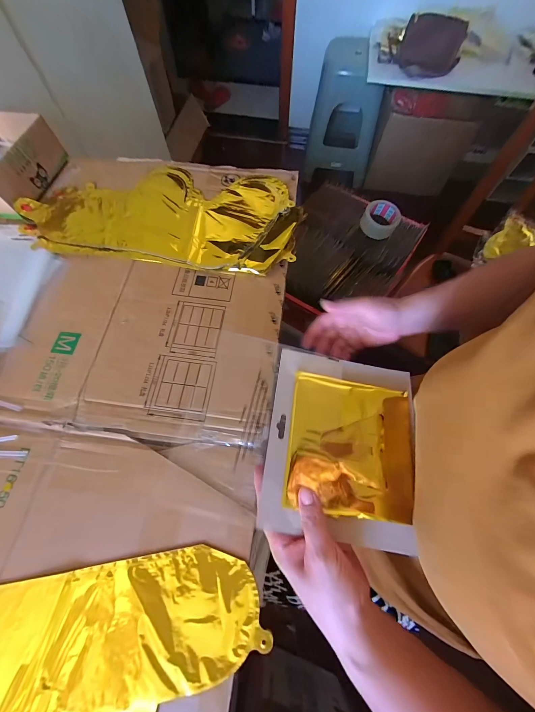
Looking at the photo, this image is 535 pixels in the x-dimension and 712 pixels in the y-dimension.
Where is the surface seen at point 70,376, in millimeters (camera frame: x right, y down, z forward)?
(-264, 28, 353)

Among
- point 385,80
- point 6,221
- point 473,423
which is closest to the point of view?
point 473,423

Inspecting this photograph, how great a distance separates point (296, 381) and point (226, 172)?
44.7 centimetres

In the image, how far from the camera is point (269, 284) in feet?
1.361

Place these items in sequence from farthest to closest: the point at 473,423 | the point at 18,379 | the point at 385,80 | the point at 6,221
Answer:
the point at 385,80 → the point at 6,221 → the point at 18,379 → the point at 473,423

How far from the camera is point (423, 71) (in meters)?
1.315

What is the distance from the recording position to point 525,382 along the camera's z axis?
187 mm

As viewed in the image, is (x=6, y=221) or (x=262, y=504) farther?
(x=6, y=221)

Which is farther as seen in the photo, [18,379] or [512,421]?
[18,379]

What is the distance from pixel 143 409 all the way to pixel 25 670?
0.251 m

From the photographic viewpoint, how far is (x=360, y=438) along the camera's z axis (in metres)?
0.291

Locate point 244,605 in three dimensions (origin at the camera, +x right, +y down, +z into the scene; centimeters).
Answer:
(-2.4, 25.5, 27.0)

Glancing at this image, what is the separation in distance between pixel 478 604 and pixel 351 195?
984 mm

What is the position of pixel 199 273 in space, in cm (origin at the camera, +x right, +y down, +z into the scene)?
(-10.7, -13.1, 41.7)

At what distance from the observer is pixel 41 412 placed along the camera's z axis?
1.099ft

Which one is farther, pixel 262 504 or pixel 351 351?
pixel 351 351

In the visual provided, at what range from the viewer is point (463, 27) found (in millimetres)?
1288

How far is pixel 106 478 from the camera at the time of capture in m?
0.307

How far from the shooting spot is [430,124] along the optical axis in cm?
156.3

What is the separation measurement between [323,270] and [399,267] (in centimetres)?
22.1

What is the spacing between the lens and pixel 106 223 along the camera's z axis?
0.451m

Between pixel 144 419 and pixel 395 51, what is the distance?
2.070 metres

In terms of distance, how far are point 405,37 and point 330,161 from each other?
0.565m
